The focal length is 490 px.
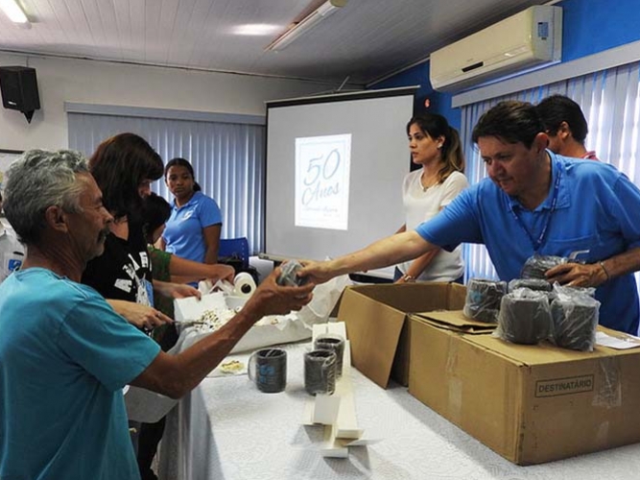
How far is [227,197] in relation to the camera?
4.93 m

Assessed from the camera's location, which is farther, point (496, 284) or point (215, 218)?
point (215, 218)

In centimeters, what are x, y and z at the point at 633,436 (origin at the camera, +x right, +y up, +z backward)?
(65, -40, -99)

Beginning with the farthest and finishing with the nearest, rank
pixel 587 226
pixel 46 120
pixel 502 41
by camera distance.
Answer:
pixel 46 120, pixel 502 41, pixel 587 226

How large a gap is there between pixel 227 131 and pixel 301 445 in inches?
168

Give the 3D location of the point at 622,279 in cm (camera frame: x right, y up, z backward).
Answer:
(92, -12, -146)

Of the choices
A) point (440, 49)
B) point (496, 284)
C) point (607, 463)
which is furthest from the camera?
point (440, 49)

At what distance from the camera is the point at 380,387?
128cm

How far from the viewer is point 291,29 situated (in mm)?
3445

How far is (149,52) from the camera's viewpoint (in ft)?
13.8

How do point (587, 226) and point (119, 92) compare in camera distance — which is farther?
point (119, 92)

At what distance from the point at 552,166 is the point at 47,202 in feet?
4.40

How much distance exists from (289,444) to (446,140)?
1829mm

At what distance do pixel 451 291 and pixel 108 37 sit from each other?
136 inches

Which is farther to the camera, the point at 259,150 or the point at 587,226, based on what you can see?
the point at 259,150

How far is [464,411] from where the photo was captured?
103 cm

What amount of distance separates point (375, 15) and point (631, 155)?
5.83 feet

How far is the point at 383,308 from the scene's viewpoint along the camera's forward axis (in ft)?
4.26

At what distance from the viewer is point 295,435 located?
1042 mm

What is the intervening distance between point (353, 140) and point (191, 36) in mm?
1518

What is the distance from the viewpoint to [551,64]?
9.35ft

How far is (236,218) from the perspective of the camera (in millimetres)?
4982

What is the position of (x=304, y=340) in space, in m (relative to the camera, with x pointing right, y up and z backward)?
(-0.05, -0.34, -1.64)
